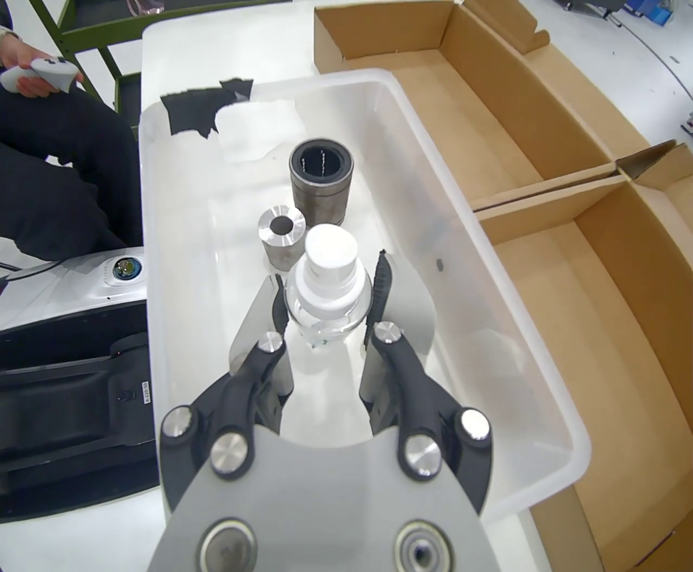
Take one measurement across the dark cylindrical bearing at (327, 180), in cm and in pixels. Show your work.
Real size ≈ 4.7 cm
Endpoints: (291, 184), (351, 179)
Size in pixels = √((351 − 291)² + (184 − 179)²) = 60 px
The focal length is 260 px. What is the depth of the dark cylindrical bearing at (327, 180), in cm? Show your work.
Depth = focal length × real size ÷ size in pixels = 260 × 4.7 ÷ 60 = 20.4 cm
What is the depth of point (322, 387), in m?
0.21
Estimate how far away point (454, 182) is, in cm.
16.7
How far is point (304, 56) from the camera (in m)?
0.36
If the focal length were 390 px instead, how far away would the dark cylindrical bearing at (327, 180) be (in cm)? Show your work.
Depth = focal length × real size ÷ size in pixels = 390 × 4.7 ÷ 60 = 30.6 cm
